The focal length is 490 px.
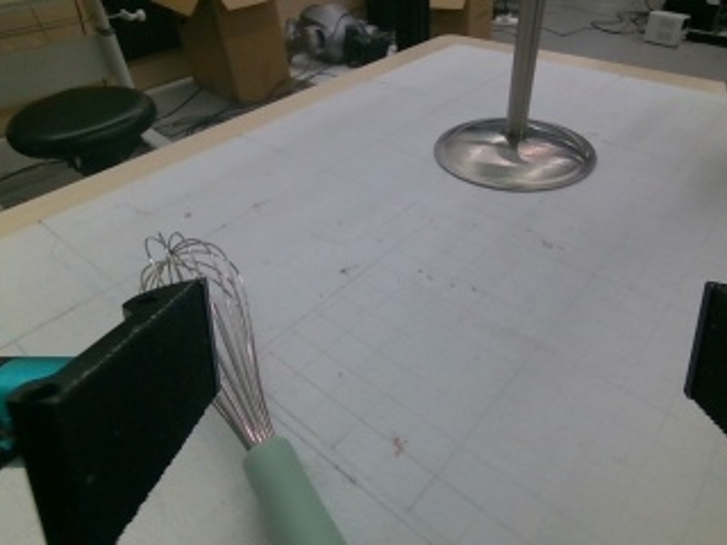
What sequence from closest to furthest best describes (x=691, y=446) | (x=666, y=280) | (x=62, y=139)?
(x=691, y=446) < (x=666, y=280) < (x=62, y=139)

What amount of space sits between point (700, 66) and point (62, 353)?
306.2 centimetres

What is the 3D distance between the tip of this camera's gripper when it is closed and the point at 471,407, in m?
0.155

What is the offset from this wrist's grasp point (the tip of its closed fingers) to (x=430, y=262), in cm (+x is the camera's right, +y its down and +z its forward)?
(2.9, -1.5, 23.2)

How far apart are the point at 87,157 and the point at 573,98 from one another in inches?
42.06

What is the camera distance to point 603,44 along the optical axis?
279.2cm

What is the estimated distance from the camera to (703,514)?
0.197m

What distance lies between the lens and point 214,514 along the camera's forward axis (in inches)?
8.69

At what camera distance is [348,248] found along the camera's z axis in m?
0.363

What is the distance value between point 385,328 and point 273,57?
2.338 metres

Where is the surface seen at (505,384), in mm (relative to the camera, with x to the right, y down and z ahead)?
(76, 60, 259)

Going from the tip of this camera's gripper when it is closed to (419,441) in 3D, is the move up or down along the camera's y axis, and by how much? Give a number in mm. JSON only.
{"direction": "down", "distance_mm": 75}

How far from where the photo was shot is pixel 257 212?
412 millimetres

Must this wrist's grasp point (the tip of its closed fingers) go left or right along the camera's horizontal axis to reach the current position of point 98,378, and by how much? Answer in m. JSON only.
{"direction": "left", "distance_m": 0.051}

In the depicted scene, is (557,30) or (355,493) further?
(557,30)

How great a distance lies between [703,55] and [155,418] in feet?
10.893

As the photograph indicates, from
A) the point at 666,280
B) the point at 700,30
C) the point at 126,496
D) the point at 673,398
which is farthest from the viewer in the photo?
the point at 700,30

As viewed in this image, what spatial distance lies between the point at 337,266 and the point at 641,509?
227 millimetres

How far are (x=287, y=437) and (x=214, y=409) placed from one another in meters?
0.044

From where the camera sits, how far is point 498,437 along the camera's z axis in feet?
0.772

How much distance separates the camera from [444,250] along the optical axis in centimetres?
35.2

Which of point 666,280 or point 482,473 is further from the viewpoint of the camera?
point 666,280

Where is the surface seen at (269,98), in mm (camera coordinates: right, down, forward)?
(-440, -822, 2370)

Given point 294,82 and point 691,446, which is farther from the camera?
point 294,82

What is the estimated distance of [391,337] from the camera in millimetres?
292

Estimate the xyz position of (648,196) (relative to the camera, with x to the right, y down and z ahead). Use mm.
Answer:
(235, -63, 387)

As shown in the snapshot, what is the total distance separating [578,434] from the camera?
0.231 metres
